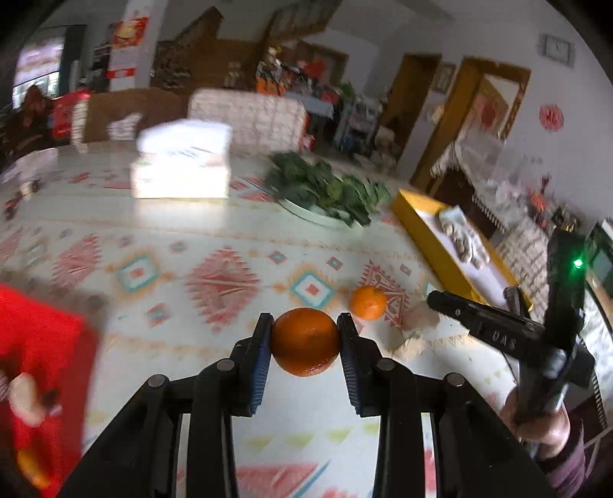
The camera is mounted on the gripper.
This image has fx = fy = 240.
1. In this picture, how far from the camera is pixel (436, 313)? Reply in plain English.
10.5 in or so.
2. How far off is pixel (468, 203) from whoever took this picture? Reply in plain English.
Estimated at 49.7 in.
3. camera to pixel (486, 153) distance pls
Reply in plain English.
Somewhere near 44.9 in.
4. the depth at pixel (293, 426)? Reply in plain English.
5.5 in, roughly.
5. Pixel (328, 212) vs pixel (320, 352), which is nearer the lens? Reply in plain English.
Should be pixel (320, 352).
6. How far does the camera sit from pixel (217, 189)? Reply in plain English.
Its depth is about 12.0 in.
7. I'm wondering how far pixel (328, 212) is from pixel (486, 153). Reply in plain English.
It's about 62.7 in.
